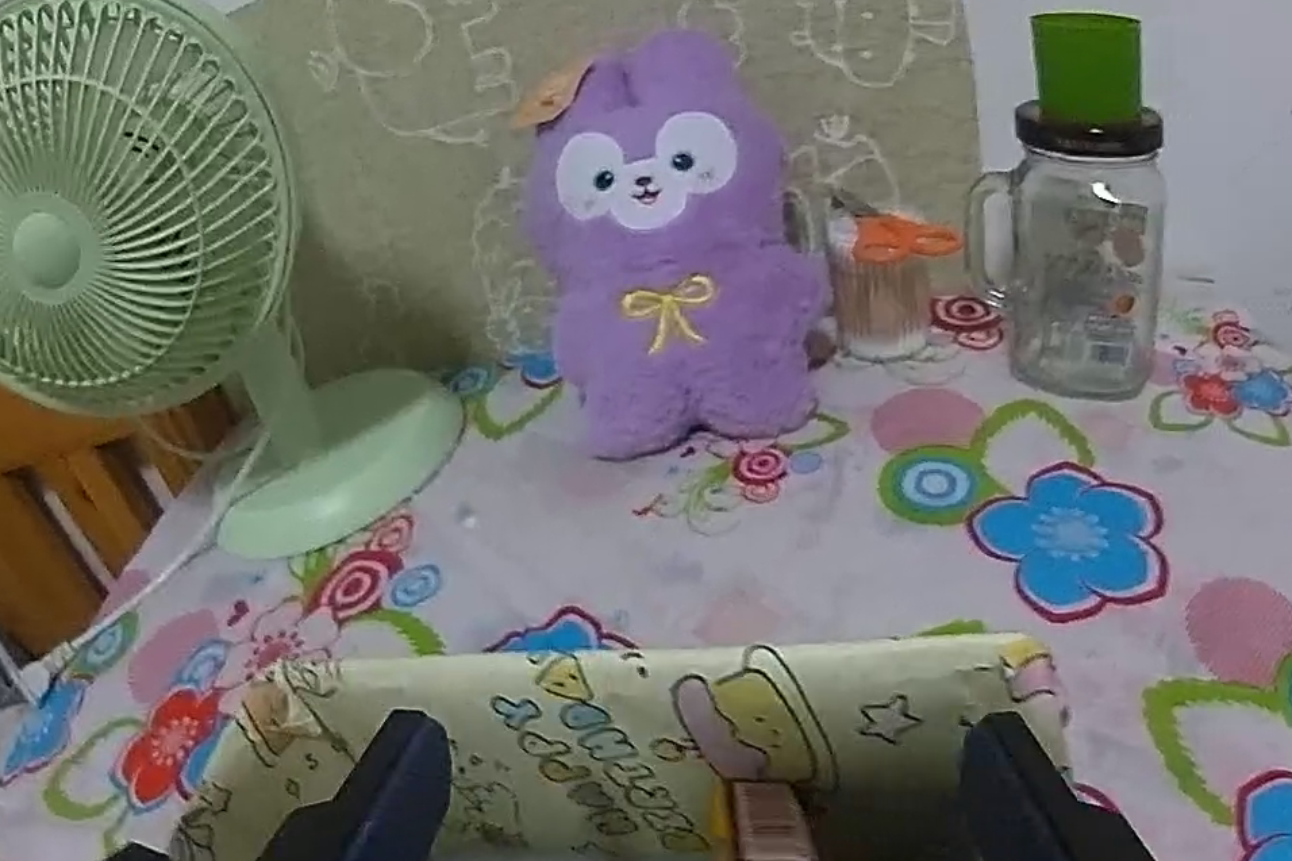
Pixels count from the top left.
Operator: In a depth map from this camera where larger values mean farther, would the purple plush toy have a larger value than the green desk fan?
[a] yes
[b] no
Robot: [a] yes
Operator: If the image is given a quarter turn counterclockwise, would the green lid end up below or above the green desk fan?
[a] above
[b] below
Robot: [a] above
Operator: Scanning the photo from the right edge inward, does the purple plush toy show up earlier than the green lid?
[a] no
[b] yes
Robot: [a] no
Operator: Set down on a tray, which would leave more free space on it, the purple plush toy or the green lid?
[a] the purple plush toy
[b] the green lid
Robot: [b] the green lid
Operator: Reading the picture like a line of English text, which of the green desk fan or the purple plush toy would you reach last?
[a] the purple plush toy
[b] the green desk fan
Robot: [a] the purple plush toy
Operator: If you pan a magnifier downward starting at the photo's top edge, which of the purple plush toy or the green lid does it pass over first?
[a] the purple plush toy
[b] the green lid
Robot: [b] the green lid
